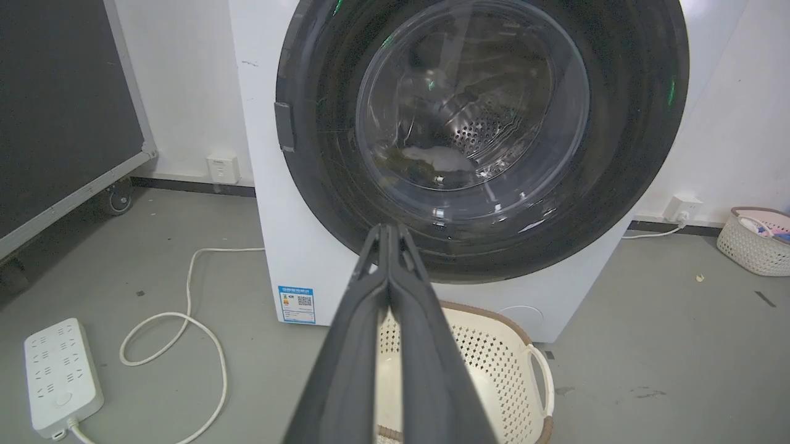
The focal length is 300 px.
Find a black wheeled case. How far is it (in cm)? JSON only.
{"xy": [62, 123], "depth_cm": 71.1}
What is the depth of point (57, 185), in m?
0.718
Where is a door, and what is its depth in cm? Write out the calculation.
Position in the image: (624, 123)
Endpoints: (279, 141), (673, 141)
Size in the image = 673 - 279 = 394 px
Actual size ≈ 49.2 cm
Depth = focal length · actual size / size in the image = 300 · 49.2 / 394 = 37.5 cm
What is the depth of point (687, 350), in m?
0.707
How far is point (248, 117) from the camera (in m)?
0.413
